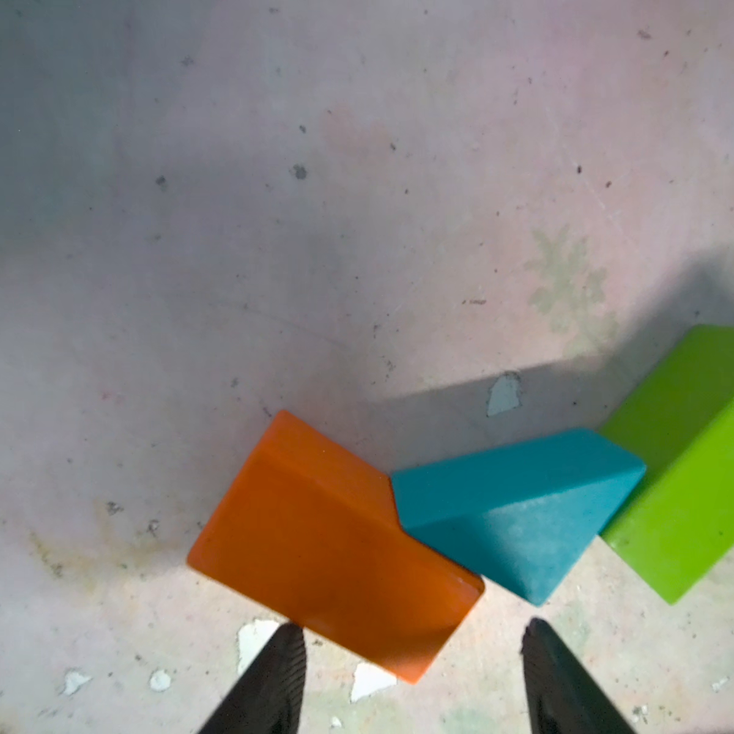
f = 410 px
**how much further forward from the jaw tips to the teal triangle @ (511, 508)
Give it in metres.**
0.006 metres

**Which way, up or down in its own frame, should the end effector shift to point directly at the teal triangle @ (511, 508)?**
up

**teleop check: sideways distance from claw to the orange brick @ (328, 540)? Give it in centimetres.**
1.8 centimetres left

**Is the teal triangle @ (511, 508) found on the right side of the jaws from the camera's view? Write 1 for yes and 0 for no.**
1

